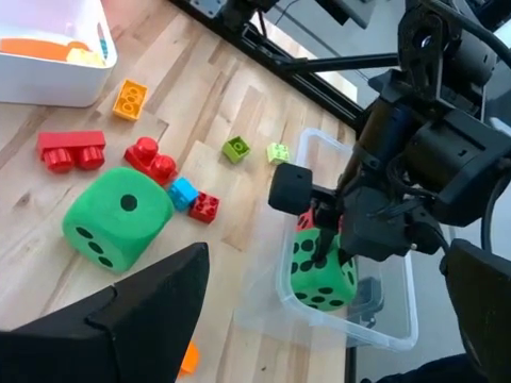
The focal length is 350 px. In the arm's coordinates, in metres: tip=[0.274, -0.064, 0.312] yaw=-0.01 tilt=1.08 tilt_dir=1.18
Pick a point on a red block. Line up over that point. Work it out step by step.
Red block: at (150, 163)
Where the gripper would land: (112, 373)
Error right in the picture ≈ -0.024 m, after correcting for the viewing angle (in raw pixels, the point is right of the landing spot)
Error up in the picture ≈ 0.238 m
Picture right, in the arm's axes = (cos(yaw), sin(yaw)) = (cos(-0.01), sin(-0.01)) = (1.000, -0.010)
Picture up, in the arm's axes = (-sin(yaw), cos(yaw)) = (0.010, 1.000)
Move = error right * picture right + error up * picture up = -0.024 * (1.000, -0.010) + 0.238 * (0.010, 1.000) = (-0.022, 0.238) m
Target = tip + move = (0.274, -0.064) + (-0.022, 0.238) = (0.252, 0.174) m
Length of the move = sqrt((-0.022)^2 + 0.238^2) = 0.239 m
Lined up to begin with (within 0.02 m)? 0.239 >= 0.02, so no
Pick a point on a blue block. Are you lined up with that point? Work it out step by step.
Blue block: at (183, 193)
Where the gripper would land: (112, 373)
Error right in the picture ≈ 0.022 m
Error up in the picture ≈ 0.203 m
Picture right, in the arm's axes = (cos(yaw), sin(yaw)) = (cos(-0.01), sin(-0.01)) = (1.000, -0.010)
Picture up, in the arm's axes = (-sin(yaw), cos(yaw)) = (0.010, 1.000)
Move = error right * picture right + error up * picture up = 0.022 * (1.000, -0.010) + 0.203 * (0.010, 1.000) = (0.024, 0.203) m
Target = tip + move = (0.274, -0.064) + (0.024, 0.203) = (0.298, 0.139) m
Length of the move = sqrt(0.024^2 + 0.203^2) = 0.204 m
Lined up (within 0.02 m)? 0.204 >= 0.02, so no
